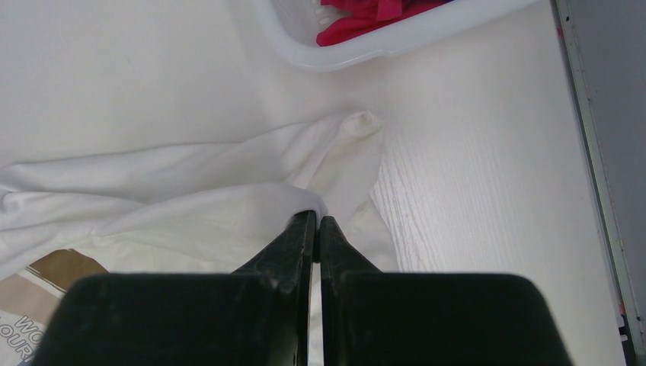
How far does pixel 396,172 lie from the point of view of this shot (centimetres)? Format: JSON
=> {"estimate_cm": 29.4}
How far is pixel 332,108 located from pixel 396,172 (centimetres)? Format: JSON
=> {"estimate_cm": 8.0}
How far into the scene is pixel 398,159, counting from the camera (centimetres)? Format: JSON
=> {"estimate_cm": 29.4}
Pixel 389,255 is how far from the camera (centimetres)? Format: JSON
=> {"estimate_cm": 29.5}
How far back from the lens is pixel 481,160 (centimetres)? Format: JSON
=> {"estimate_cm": 29.4}
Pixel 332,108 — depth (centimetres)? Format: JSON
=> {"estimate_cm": 29.2}
